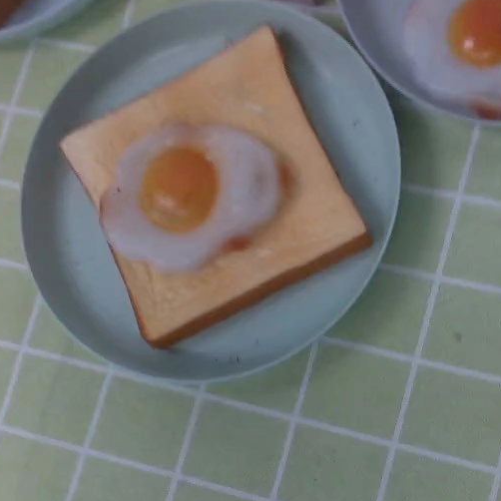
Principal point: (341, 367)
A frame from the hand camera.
**Estimate where the toast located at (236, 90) is relative to the camera in 3D, returning x, y, z in cm with axes x right, y down, z forward.**
-5.0, -13.1, 42.9

